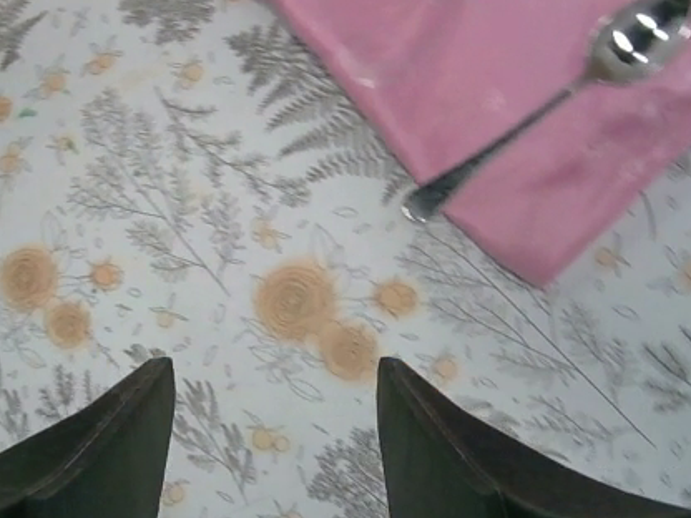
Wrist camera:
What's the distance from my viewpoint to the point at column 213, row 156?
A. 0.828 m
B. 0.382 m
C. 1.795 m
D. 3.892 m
B
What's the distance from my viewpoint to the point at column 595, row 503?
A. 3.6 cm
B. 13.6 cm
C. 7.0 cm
C
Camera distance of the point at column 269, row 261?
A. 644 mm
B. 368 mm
B
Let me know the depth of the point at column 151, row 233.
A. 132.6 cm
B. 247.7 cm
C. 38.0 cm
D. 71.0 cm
C
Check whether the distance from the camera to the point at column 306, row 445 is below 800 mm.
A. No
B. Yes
B
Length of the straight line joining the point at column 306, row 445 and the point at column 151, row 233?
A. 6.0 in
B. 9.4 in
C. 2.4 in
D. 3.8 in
A
